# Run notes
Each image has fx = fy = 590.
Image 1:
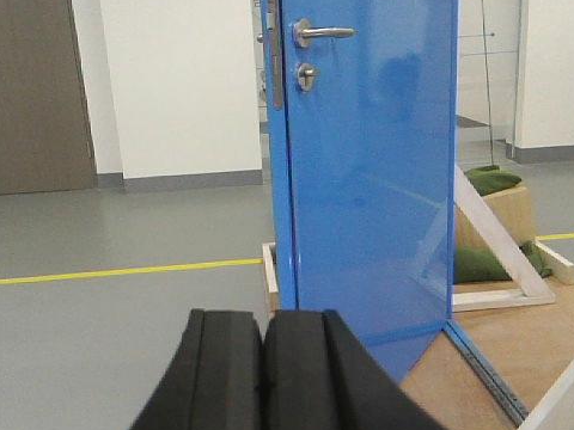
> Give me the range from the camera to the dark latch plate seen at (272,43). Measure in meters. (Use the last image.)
Roughly 1.04 m.
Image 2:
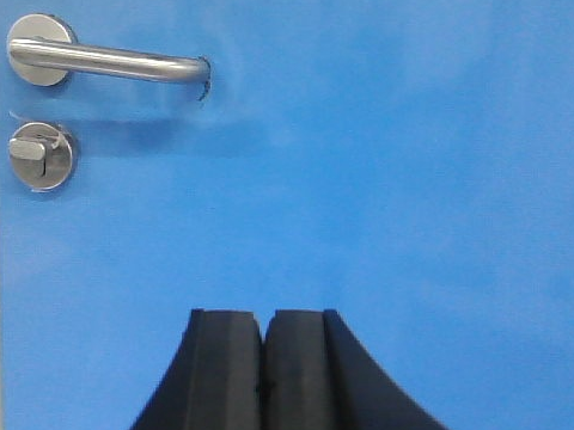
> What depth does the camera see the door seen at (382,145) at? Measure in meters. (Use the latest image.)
Roughly 0.46 m.
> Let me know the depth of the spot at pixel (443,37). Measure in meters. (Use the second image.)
Roughly 0.43 m.
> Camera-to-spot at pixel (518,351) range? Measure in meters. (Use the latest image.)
Roughly 0.51 m.
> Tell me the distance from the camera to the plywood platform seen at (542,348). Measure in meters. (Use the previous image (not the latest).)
Roughly 1.85 m.
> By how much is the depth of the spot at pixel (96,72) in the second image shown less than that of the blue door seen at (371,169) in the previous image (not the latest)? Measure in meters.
0.99 m.
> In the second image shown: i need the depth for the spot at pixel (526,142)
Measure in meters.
Roughly 0.46 m.
